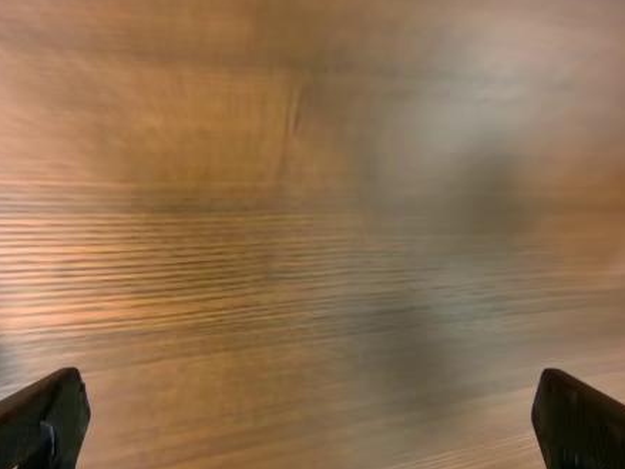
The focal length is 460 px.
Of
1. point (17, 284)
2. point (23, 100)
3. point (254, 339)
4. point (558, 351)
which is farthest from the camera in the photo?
point (558, 351)

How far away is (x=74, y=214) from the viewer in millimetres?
160

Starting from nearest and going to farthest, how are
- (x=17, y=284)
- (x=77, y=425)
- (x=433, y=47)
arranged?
(x=77, y=425) < (x=17, y=284) < (x=433, y=47)

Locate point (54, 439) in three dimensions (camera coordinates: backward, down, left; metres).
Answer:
(-0.084, 0.037, 0.047)

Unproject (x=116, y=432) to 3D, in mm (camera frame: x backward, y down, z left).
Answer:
(-206, 88, 87)

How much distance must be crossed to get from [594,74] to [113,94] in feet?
0.709

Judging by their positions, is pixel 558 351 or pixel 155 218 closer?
pixel 155 218

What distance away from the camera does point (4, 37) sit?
0.132 m

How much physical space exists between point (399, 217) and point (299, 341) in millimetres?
76

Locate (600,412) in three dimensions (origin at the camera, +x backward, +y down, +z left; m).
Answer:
(-0.075, 0.029, -0.047)

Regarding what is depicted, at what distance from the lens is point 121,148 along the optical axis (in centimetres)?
15.7

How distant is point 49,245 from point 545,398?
15.8 centimetres

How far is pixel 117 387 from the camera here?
19.6cm

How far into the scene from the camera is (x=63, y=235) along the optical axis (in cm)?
16.2

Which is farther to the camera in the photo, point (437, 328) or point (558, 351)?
point (558, 351)

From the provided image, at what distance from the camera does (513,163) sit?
0.225 meters

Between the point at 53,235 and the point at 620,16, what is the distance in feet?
0.853

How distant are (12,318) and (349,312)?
5.54 inches

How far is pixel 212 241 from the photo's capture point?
184 mm

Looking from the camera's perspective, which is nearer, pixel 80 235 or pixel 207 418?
pixel 80 235

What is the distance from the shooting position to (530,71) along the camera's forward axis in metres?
0.206

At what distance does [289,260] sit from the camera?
0.201 metres

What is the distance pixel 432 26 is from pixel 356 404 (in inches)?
7.65
